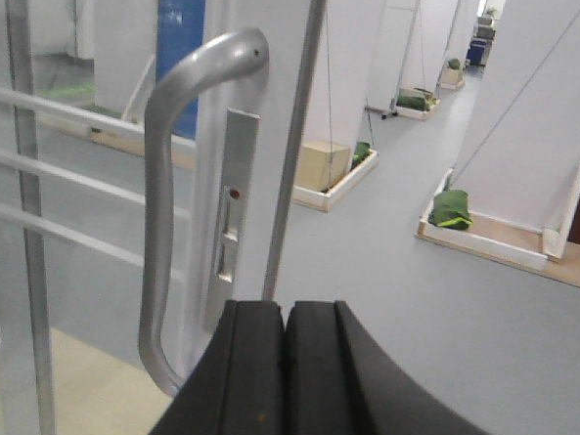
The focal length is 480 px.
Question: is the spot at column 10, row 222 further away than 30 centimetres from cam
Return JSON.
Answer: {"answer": true}

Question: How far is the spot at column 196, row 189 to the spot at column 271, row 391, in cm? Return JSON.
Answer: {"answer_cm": 33.8}

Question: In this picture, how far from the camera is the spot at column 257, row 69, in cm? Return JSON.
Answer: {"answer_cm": 35.0}

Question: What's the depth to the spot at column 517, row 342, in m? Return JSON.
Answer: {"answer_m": 1.811}

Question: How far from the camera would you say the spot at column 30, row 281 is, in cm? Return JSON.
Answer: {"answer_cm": 57.1}

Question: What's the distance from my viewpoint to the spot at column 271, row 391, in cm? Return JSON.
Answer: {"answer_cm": 8.6}

